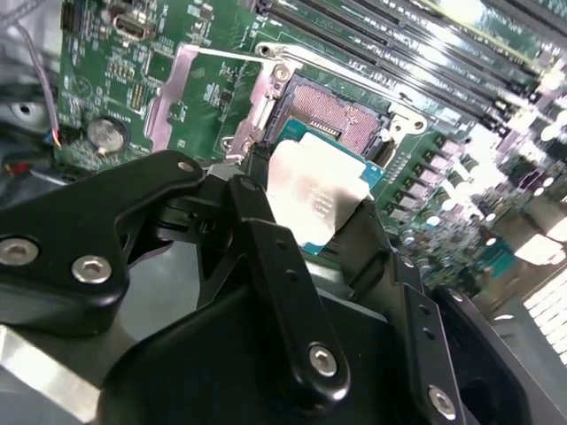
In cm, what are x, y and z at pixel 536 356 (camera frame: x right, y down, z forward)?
(14.9, 8.6, 20.3)

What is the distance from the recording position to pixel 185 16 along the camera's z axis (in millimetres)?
169

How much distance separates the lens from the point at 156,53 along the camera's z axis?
179 millimetres

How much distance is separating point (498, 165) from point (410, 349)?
0.579ft

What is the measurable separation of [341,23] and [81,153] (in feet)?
0.551

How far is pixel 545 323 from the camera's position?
209 mm

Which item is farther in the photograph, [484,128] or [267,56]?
[484,128]

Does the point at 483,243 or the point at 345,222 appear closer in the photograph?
the point at 345,222

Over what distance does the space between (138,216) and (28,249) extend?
0.029m

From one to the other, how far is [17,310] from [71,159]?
0.188 metres

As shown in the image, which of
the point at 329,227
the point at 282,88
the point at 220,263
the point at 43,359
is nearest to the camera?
the point at 43,359

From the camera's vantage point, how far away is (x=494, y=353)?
0.313 feet

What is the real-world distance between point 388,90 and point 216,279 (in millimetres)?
140

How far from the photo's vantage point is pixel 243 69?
18.3 centimetres

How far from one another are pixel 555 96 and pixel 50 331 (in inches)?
9.43

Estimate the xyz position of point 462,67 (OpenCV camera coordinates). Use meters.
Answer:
(0.092, -0.073, 0.178)

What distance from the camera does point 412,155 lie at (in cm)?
20.9

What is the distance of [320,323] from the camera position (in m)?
0.071

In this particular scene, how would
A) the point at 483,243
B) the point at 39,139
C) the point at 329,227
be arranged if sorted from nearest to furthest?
the point at 329,227 < the point at 39,139 < the point at 483,243

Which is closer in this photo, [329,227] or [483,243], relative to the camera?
[329,227]

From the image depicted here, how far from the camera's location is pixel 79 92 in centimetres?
19.2

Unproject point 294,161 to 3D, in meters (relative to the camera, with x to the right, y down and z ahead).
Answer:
(0.005, -0.020, 0.143)

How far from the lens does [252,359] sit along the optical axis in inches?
2.58
